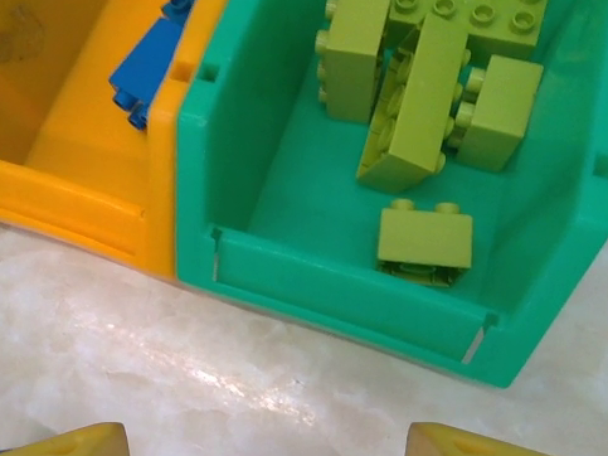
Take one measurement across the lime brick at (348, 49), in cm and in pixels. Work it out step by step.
True span: about 2.5 cm
Edges: (316, 45), (381, 54)
Span in pixels = sqrt((381 - 316)^2 + (54 - 45)^2) = 66 px
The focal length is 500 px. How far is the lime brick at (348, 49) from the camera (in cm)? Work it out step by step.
Depth = focal length * true span / span in pixels = 500 * 2.5 / 66 = 18.9 cm
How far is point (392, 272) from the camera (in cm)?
18.9
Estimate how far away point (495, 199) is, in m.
0.203
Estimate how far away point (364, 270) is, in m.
0.161
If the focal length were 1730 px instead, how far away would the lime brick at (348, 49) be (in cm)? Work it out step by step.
Depth = focal length * true span / span in pixels = 1730 * 2.5 / 66 = 65.5 cm
